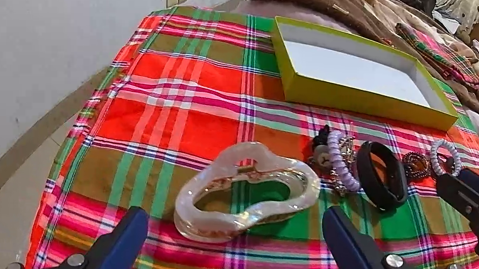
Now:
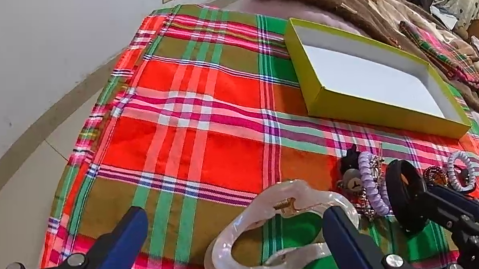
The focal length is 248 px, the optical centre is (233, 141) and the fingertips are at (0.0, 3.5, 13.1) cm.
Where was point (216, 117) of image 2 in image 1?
[198, 99]
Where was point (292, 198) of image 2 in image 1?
[253, 161]
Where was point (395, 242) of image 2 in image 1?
[367, 218]
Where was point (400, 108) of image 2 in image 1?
[377, 94]
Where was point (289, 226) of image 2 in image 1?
[258, 194]
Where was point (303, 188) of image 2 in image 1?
[262, 151]
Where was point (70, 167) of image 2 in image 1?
[69, 139]
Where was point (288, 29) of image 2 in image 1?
[274, 27]
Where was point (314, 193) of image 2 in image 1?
[276, 158]
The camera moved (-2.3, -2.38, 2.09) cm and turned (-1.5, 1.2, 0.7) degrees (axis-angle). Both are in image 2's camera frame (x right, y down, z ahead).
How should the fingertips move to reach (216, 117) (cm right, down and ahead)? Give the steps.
In image 1: (198, 99)
Lens distortion: small
Without the rotation = (198, 99) rotated by (1.5, -1.2, -0.7) degrees = (192, 93)
Parallax in x = 192 - 216 = -24 px
Pixels from centre = 192 - 233 = -41 px
Depth = (focal length · move right - pixels from centre · move ahead) / parallax = (248 · (-2.3) - (-41) · 2.09) / (-24) = (-570.4 - (-85.69)) / (-24) = -484.71 / (-24) = 20.2 cm
Right of the camera = (x - centre x) · depth / focal length = (216 - 233) · 20.2 / 248 = -1.4 cm
Down from the camera = (y - centre y) · depth / focal length = (117 - 141) · 20.2 / 248 = -2.0 cm
From the fingertips = (right, down, depth) - fingertips = (-1.4, -2.0, 20.2) - (0.0, 3.5, 13.1) = (-1.4, -5.5, 7.1) cm
Would the fingertips close on that exact spot? no
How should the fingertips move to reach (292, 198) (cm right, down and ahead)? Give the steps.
In image 1: (253, 161)
Lens distortion: small
Without the rotation = (253, 161) rotated by (1.5, -1.2, -0.7) degrees = (248, 154)
Parallax in x = 248 - 292 = -44 px
Pixels from centre = 248 - 233 = 15 px
Depth = (focal length · move right - pixels from centre · move ahead) / parallax = (248 · (-2.3) - 15 · 2.09) / (-44) = (-570.4 - 31.35) / (-44) = -601.75 / (-44) = 13.7 cm
Right of the camera ≈ 3.4 cm
Down from the camera ≈ 3.3 cm
From the fingertips = (right, down, depth) - fingertips = (3.4, 3.3, 13.7) - (0.0, 3.5, 13.1) = (3.4, -0.2, 0.6) cm
Would the fingertips close on that exact spot? maybe
